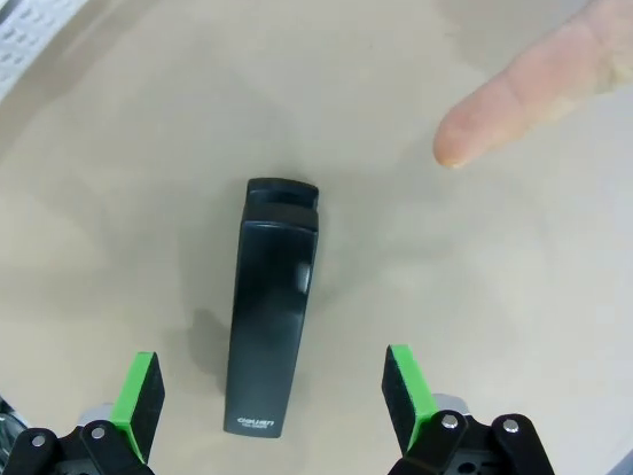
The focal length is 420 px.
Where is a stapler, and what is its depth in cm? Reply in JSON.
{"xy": [273, 301], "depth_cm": 15.1}
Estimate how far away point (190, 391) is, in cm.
21.7
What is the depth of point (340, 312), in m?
0.204
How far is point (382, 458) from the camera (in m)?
0.225
